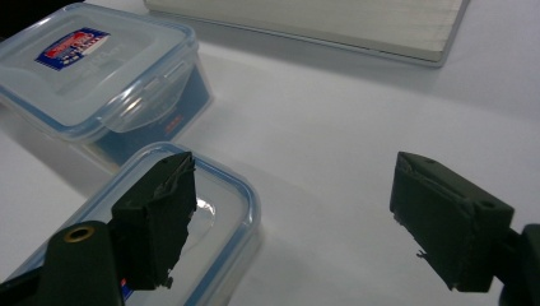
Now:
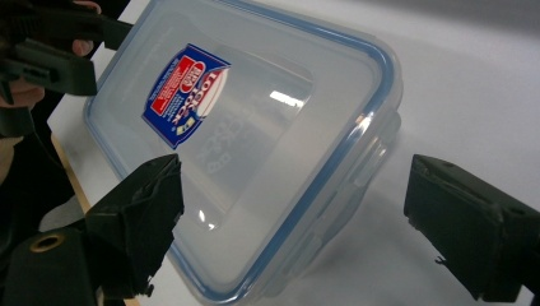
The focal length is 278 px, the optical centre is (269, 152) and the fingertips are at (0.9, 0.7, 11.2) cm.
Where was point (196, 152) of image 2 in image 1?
[76, 69]
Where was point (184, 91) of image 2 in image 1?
[74, 45]
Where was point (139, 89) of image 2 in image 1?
[35, 48]
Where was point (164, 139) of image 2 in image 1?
[52, 67]
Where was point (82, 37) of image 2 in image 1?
out of view
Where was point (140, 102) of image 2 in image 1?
[35, 54]
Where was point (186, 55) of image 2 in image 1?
[81, 31]
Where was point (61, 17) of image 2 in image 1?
out of view
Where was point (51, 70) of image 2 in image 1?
out of view
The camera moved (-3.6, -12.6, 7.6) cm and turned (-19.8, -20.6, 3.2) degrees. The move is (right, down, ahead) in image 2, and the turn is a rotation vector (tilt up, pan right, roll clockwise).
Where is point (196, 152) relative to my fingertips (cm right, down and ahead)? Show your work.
In image 1: (76, 69)
Lens distortion: small
Without the rotation = (76, 69) rotated by (19.8, 20.6, -3.2) degrees = (175, -17)
Disparity in y = -17 − 152 = -169 px
Pixels from centre = -17 − 152 = -169 px
Depth = (focal length × move down − pixels from centre × move ahead) / disparity = (278 × (-12.6) − (-169) × 7.6) / (-169) = (-3502.8 − (-1284.4)) / (-169) = -2218.4 / (-169) = 13.1 cm
Right of the camera = (x − centre x) × depth / focal length = (196 − 269) × 13.1 / 278 = -3.4 cm
Down from the camera = (y − centre y) × depth / focal length = (152 − 152) × 13.1 / 278 = 0.0 cm
From the fingertips = (right, down, depth) − fingertips = (-3.4, 0.0, 13.1) − (0.9, 0.7, 11.2) = (-4.3, -0.7, 1.9) cm
Between the fingers? no
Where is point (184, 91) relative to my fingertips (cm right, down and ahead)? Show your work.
In image 1: (74, 45)
Lens distortion: small
Without the rotation = (74, 45) rotated by (19.8, 20.6, -3.2) degrees = (168, -44)
Disparity in y = -44 − 91 = -135 px
Pixels from centre = -44 − 152 = -196 px
Depth = (focal length × move down − pixels from centre × move ahead) / disparity = (278 × (-12.6) − (-196) × 7.6) / (-135) = (-3502.8 − (-1489.6)) / (-135) = -2013.2 / (-135) = 14.9 cm
Right of the camera = (x − centre x) × depth / focal length = (184 − 269) × 14.9 / 278 = -4.6 cm
Down from the camera = (y − centre y) × depth / focal length = (91 − 152) × 14.9 / 278 = -3.3 cm
From the fingertips = (right, down, depth) − fingertips = (-4.6, -3.3, 14.9) − (0.9, 0.7, 11.2) = (-5.5, -4.0, 3.7) cm
Between the fingers? no
